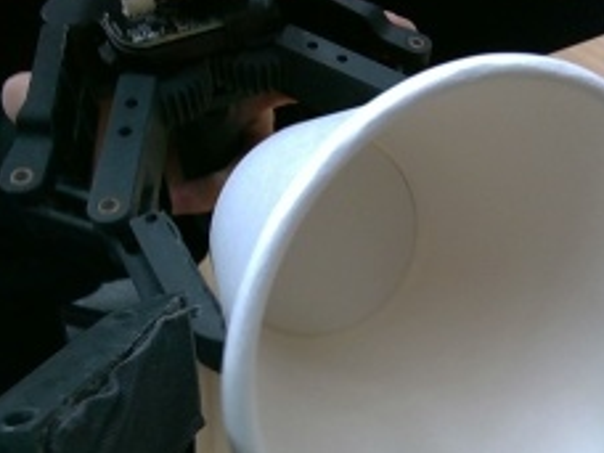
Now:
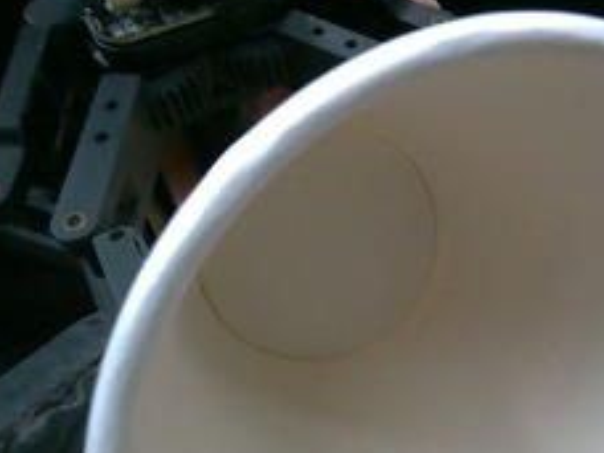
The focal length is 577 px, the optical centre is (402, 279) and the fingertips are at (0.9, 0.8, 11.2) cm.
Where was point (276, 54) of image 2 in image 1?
[274, 63]
